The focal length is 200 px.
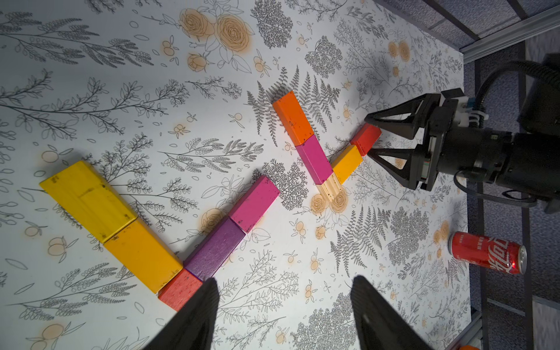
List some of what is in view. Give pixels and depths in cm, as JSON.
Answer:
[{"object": "wood cube", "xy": [330, 190], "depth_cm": 28.4}]

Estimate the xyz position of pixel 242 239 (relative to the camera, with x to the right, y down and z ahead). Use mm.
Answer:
(-48, 73, 233)

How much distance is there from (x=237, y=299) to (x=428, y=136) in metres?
0.288

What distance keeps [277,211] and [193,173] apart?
0.110 meters

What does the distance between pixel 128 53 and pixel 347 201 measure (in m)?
0.319

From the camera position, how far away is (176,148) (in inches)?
7.88

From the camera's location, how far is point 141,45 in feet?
0.612

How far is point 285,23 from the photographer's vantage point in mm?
266

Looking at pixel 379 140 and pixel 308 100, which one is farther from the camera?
pixel 379 140

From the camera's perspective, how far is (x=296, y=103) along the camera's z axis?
0.255 metres

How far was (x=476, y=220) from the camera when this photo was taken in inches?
23.22

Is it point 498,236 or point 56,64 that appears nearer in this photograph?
point 56,64

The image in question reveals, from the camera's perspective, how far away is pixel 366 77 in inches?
13.63

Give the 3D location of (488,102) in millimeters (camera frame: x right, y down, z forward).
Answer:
(593, -193, 566)

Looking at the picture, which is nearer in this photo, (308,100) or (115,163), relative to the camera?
(115,163)

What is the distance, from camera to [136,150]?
0.602ft

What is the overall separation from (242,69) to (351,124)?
0.192 metres

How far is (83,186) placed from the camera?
0.155 m
